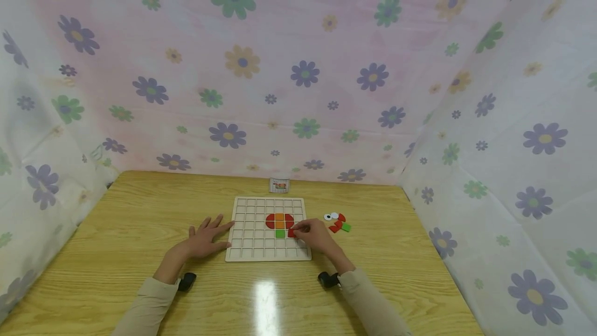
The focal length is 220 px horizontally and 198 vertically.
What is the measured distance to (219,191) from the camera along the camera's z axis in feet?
2.327

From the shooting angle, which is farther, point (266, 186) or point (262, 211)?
point (266, 186)

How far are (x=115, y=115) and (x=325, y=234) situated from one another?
24.09 inches

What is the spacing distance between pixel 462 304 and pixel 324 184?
20.06 inches

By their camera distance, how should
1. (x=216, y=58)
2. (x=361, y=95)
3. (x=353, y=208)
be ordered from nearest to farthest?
1. (x=216, y=58)
2. (x=361, y=95)
3. (x=353, y=208)

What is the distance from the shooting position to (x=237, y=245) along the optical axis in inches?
22.80

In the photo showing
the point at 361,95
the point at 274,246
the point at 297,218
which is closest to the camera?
the point at 361,95

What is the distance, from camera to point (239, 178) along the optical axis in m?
0.769

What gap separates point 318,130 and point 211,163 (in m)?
0.355

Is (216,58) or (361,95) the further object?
(361,95)

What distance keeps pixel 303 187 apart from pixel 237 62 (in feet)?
1.576

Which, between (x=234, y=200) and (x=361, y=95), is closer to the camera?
(x=361, y=95)

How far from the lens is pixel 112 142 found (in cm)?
62.1

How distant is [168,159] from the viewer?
26.56 inches

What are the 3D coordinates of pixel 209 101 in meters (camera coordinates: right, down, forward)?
(-0.197, -0.172, 0.512)

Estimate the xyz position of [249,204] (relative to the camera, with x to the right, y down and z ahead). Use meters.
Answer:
(-0.139, 0.126, 0.684)

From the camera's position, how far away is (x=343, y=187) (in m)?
0.810

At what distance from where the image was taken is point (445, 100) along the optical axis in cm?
65.7

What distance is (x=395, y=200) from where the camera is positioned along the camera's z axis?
794mm

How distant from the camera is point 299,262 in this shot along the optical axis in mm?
564

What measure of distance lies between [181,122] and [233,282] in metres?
0.453

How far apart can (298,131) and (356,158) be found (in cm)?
22.9

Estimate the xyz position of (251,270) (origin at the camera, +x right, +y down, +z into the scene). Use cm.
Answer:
(-10.3, 27.9, 53.9)
